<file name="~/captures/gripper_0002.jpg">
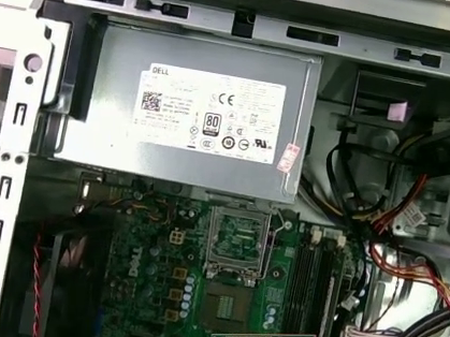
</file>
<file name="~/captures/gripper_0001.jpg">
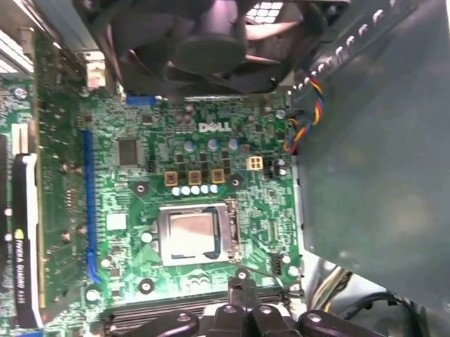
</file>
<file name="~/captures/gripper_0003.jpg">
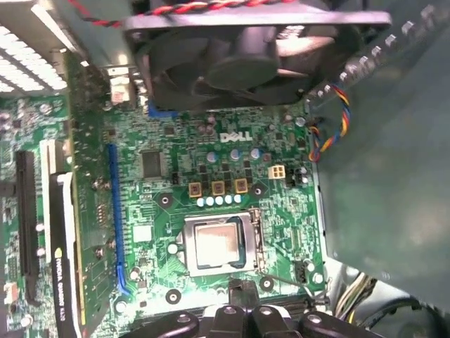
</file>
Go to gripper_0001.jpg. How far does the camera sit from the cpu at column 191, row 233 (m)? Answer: 0.214
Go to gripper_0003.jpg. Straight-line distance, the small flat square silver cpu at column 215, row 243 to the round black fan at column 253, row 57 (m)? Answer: 0.144
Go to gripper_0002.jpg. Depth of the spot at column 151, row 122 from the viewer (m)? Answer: 0.231
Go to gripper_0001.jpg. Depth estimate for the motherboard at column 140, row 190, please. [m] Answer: 0.218
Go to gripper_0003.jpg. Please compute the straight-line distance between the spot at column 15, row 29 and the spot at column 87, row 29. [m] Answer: 0.032
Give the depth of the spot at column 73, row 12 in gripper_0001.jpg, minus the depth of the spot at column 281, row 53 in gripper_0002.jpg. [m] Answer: -0.089
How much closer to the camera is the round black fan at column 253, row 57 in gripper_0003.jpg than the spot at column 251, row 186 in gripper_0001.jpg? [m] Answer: 0.112
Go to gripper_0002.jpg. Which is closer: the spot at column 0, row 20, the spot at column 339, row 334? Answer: spot at column 339, row 334
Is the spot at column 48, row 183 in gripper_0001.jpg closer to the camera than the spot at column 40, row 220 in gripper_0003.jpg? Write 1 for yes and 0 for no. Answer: 1
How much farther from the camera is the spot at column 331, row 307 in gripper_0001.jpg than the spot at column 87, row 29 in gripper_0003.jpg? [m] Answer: 0.102
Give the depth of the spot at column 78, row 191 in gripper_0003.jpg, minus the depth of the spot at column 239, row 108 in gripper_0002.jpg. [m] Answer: -0.083
